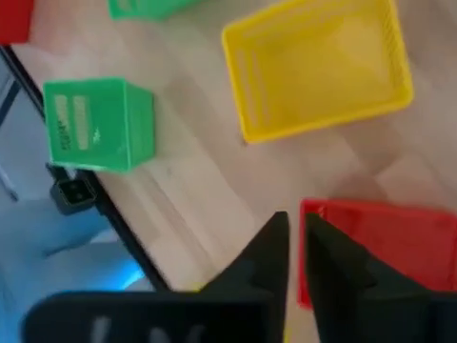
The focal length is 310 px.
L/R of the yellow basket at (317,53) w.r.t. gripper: right
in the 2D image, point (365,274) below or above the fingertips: below
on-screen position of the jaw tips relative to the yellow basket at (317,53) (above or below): below
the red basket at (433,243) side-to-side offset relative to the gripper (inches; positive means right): +6
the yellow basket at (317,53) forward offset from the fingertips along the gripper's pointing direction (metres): 0.24
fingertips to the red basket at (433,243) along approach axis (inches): 6
